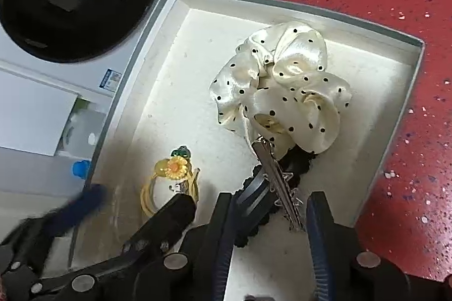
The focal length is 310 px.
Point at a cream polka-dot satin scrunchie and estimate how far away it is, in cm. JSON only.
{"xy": [276, 91], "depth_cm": 15.0}
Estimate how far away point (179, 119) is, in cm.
24.1
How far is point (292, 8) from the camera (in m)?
0.18
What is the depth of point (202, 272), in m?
0.08
